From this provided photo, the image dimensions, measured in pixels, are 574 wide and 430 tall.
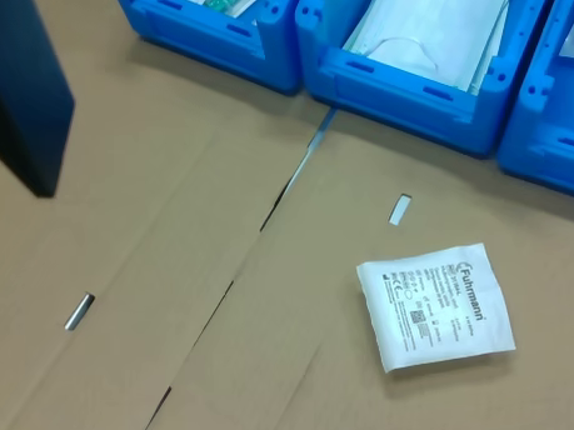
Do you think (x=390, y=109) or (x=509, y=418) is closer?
(x=509, y=418)

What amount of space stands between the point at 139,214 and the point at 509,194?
0.27 m

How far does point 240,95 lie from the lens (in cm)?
61.5

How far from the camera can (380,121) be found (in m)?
0.60

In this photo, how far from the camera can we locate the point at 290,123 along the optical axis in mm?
601

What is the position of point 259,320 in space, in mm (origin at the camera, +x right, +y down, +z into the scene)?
(-18, 71, 518)

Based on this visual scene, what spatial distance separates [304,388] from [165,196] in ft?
0.58

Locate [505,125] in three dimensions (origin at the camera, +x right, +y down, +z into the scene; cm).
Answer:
(15.9, -6.5, 55.6)

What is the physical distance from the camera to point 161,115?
1.995 feet

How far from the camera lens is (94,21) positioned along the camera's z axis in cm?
66.1

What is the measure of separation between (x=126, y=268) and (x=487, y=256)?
0.821 feet

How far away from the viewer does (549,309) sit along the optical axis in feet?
1.69

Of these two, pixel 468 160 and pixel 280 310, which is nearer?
pixel 280 310

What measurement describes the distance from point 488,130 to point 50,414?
1.119 feet

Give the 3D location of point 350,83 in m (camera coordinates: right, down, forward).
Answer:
(0.046, -0.096, 0.557)

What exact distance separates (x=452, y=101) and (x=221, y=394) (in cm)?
25.0

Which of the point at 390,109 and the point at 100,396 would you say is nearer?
the point at 100,396

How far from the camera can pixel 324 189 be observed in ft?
1.86

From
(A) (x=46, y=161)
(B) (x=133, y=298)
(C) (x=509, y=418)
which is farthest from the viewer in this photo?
(B) (x=133, y=298)

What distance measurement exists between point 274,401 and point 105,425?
0.10 m

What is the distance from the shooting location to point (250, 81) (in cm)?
62.1

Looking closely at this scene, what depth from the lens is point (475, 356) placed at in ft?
1.64

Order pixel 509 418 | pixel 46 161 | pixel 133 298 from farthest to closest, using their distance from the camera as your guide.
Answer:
pixel 133 298
pixel 509 418
pixel 46 161
